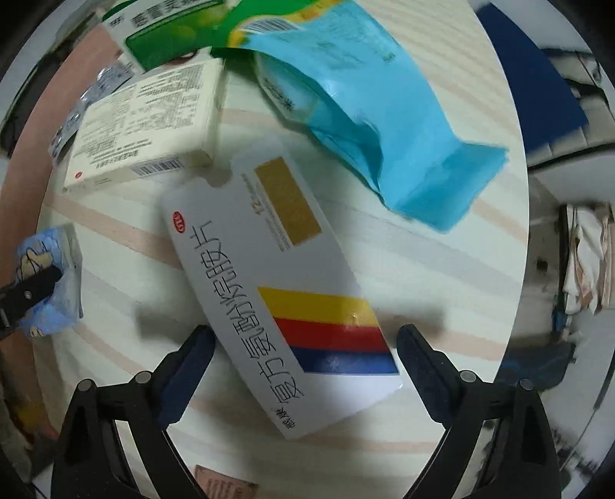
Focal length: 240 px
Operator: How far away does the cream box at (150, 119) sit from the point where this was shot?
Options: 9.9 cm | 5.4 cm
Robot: 9.9 cm
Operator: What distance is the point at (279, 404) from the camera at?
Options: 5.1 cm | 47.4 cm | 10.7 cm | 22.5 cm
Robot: 10.7 cm
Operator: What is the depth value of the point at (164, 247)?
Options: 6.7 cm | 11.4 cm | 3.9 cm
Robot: 11.4 cm
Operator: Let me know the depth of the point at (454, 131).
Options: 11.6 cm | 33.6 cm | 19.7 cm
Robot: 11.6 cm
